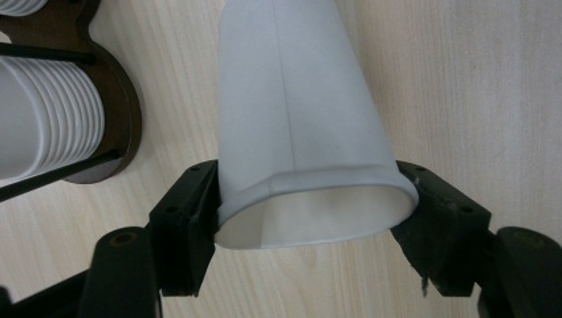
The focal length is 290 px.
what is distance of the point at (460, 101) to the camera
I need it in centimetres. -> The point at (460, 101) lies at roughly 16.3cm from the camera.
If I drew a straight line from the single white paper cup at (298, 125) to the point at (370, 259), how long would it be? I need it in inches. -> The distance separating the single white paper cup at (298, 125) and the point at (370, 259) is roughly 6.5in.
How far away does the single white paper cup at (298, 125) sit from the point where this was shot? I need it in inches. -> Along the camera's viewing axis, the single white paper cup at (298, 125) is 2.5in out.
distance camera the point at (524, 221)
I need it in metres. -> The distance between the lens and the point at (524, 221) is 0.173m.
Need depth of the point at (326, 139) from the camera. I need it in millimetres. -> The camera sees the point at (326, 139) at a depth of 63mm.
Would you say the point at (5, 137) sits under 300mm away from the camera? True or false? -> True.
